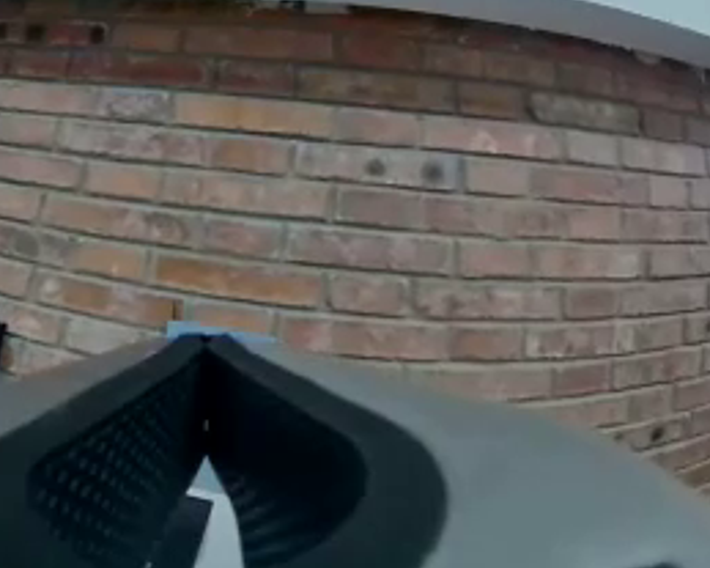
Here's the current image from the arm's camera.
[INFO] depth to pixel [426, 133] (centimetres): 60.1
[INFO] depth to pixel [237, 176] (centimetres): 55.0
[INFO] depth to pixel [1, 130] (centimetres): 45.6
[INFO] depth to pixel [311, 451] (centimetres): 8.5
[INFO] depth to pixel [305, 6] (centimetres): 53.7
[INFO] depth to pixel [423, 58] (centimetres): 58.7
